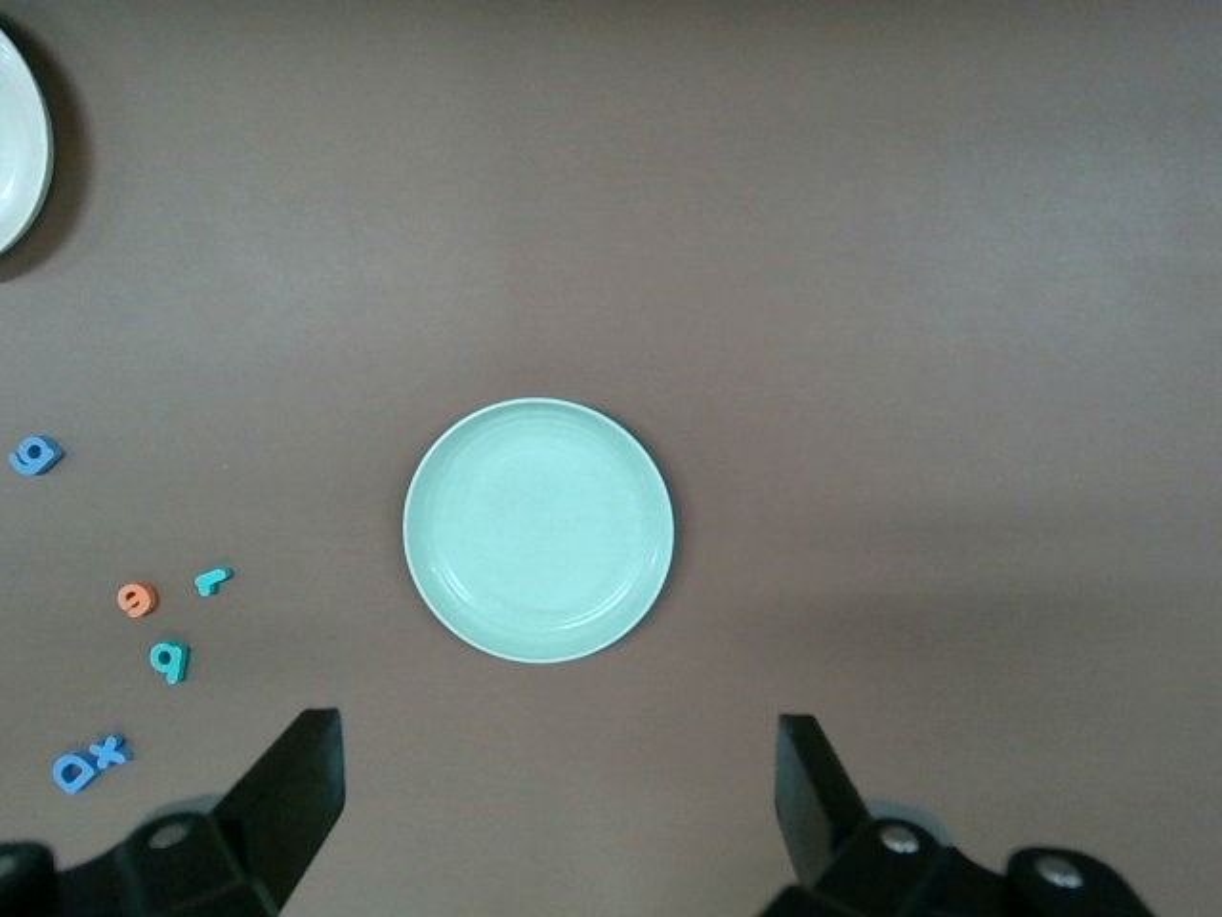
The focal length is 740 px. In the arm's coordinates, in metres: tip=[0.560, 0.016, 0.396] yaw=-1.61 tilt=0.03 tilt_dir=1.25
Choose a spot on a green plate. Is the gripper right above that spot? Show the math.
Green plate: pixel (537, 514)
Where the gripper would land: (613, 485)
Gap right in the image ≈ -0.057 m
Gap up in the image ≈ -0.021 m
Image right, in the arm's axes = (cos(yaw), sin(yaw)) = (cos(-1.61), sin(-1.61)) = (-0.039, -0.999)
Image up, in the arm's axes = (-sin(yaw), cos(yaw)) = (0.999, -0.039)
Move = gap right * image right + gap up * image up = -0.057 * (-0.039, -0.999) + (-0.021) * (0.999, -0.039) = (-0.019, 0.058) m
New position = tip + move = (0.560, 0.016) + (-0.019, 0.058) = (0.541, 0.074) m
Distance to move = sqrt((-0.019)^2 + 0.058^2) = 0.061 m
Lined up (within 0.02 m)? 0.061 >= 0.02, so no
